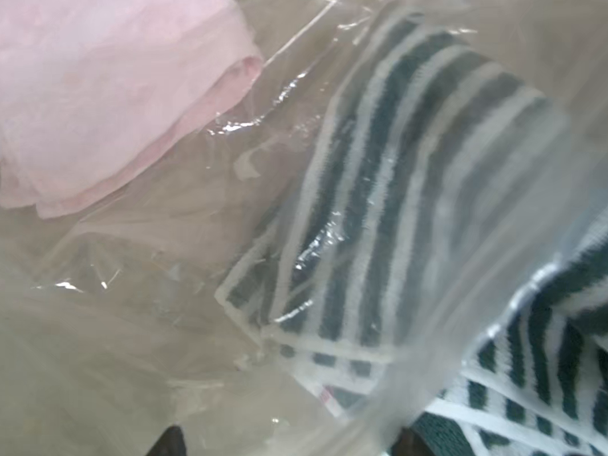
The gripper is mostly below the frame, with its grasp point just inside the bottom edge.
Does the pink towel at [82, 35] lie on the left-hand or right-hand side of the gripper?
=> I'm going with left.
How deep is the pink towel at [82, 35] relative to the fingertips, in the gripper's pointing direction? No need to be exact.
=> Approximately 17 cm.
